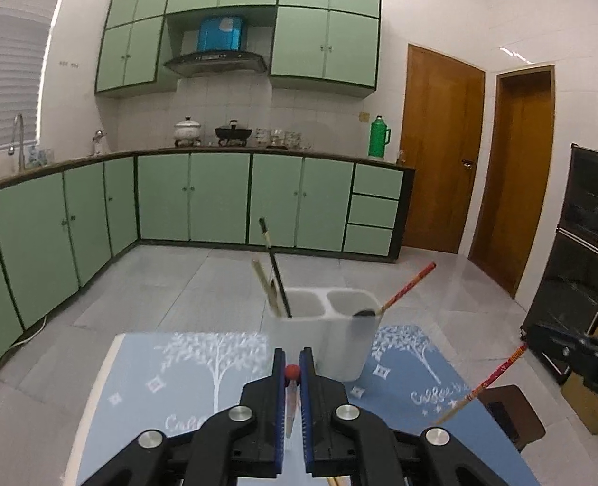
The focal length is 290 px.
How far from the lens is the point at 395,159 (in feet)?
7.496

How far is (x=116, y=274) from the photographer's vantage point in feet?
5.518

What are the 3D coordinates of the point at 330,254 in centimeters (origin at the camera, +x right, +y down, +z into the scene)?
(24.9, 8.6, 228.9)

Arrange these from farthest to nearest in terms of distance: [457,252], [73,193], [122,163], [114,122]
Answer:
[457,252], [114,122], [122,163], [73,193]

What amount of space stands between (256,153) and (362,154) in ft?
3.460

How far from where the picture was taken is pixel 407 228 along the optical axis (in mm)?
2796

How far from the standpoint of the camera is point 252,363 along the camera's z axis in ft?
1.370

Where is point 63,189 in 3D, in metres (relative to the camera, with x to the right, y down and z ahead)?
(-1.261, -0.344, 1.181)

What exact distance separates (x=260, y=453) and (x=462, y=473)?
51 millimetres

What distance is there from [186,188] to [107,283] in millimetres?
929

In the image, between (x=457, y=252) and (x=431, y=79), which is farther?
(x=457, y=252)

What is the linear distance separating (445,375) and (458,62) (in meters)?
3.078

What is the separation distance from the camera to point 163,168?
2.040 m

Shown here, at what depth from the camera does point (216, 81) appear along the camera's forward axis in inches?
91.34

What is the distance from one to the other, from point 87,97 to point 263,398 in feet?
9.326

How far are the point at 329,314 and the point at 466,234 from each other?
3014 millimetres

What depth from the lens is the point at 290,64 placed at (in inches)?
74.32

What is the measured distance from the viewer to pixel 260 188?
2112mm

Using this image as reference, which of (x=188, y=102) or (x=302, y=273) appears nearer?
(x=302, y=273)

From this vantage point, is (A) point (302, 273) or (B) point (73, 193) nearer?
(B) point (73, 193)

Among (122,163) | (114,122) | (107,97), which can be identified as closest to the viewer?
(122,163)

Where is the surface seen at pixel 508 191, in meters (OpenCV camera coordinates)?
(2.054, -0.575, 2.301)

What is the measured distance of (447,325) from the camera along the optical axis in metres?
1.503
